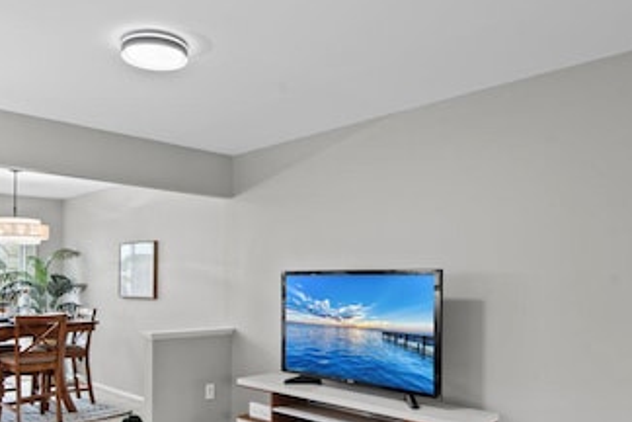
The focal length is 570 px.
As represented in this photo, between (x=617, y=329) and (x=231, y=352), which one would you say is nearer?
(x=617, y=329)

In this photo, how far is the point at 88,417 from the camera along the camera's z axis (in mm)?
5001

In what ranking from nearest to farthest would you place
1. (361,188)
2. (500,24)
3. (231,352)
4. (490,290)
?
(500,24) < (490,290) < (361,188) < (231,352)

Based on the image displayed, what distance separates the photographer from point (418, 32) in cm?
264

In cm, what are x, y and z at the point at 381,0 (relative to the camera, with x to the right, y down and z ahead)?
(24, -80, 237)

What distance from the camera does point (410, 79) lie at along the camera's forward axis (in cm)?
318

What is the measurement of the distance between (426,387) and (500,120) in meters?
1.50

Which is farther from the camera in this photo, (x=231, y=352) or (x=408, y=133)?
(x=231, y=352)

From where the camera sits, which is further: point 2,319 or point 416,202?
point 2,319

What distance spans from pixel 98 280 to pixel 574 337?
18.3 feet

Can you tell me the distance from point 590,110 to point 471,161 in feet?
2.10

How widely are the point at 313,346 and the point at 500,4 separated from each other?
87.3 inches

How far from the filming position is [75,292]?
707 centimetres

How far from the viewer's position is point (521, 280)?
3073mm

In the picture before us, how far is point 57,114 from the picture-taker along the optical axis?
3590 millimetres

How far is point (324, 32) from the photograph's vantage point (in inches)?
103

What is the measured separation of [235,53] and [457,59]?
107 centimetres

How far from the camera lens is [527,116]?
316 centimetres

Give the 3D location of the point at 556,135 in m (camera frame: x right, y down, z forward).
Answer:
(1.21, -0.36, 3.05)

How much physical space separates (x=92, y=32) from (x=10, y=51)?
47 cm

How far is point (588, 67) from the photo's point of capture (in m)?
2.99

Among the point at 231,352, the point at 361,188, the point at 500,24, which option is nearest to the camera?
the point at 500,24

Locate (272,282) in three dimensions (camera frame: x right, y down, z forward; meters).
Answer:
(-0.35, 0.56, 4.40)
